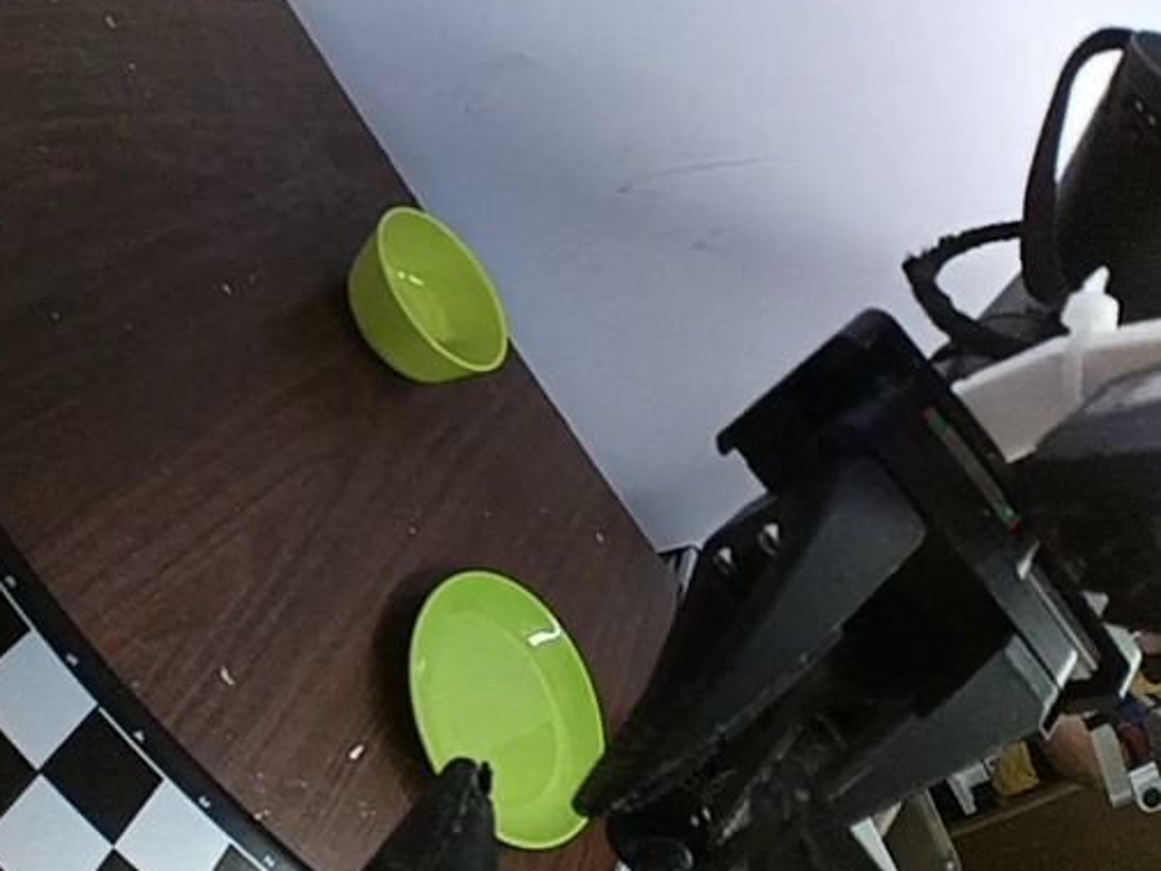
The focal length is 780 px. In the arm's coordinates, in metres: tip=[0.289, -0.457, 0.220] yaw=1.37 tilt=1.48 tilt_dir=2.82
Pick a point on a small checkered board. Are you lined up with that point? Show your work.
Small checkered board: pixel (26, 798)
Spot straight below the gripper: (626, 794)
Gap right in the picture ≈ -0.030 m
Gap up in the picture ≈ 0.017 m
Picture right, in the arm's axes = (cos(yaw), sin(yaw)) = (cos(1.37), sin(1.37)) = (0.199, 0.980)
Picture up, in the arm's axes = (-sin(yaw), cos(yaw)) = (-0.980, 0.199)
Move = gap right · picture right + gap up · picture up = -0.030 · (0.199, 0.980) + 0.017 · (-0.980, 0.199) = (-0.023, -0.026) m
Target = tip + move = (0.289, -0.457) + (-0.023, -0.026) = (0.266, -0.483) m
Distance to move = √((-0.023)² + (-0.026)²) = 0.035 m
Lined up (within 0.02 m)? 0.035 ≥ 0.02, so no
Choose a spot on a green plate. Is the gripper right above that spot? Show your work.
Green plate: pixel (496, 671)
Spot straight below the gripper: (626, 794)
Gap right in the picture ≈ 0.159 m (measured parallel to the ground, though from here the point appears left of the landing spot)
Gap up in the picture ≈ 0.202 m
Picture right, in the arm's axes = (cos(yaw), sin(yaw)) = (cos(1.37), sin(1.37)) = (0.199, 0.980)
Picture up, in the arm's axes = (-sin(yaw), cos(yaw)) = (-0.980, 0.199)
Move = gap right · picture right + gap up · picture up = 0.159 · (0.199, 0.980) + 0.202 · (-0.980, 0.199) = (-0.166, 0.196) m
Target = tip + move = (0.289, -0.457) + (-0.166, 0.196) = (0.123, -0.261) m
Distance to move = √((-0.166)² + 0.196²) = 0.257 m
Lined up (within 0.02 m)? 0.257 ≥ 0.02, so no
